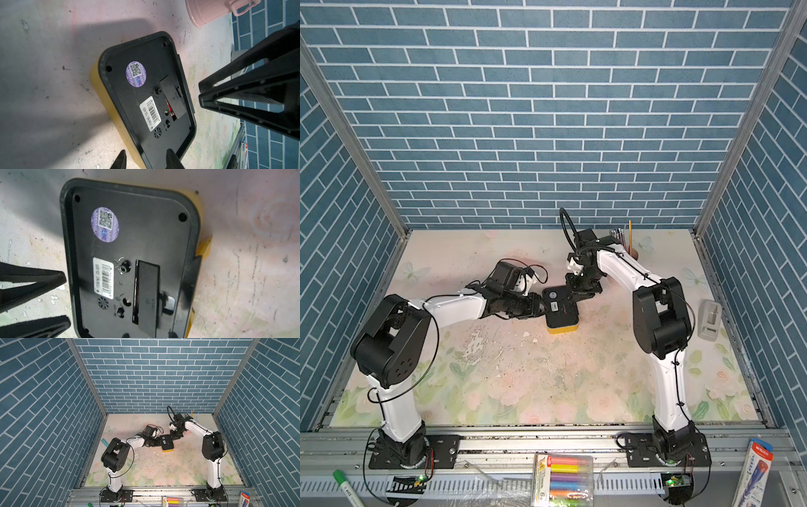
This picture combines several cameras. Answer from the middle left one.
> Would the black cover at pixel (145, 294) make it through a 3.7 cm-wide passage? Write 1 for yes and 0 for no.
1
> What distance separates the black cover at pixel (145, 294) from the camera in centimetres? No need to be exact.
13 cm
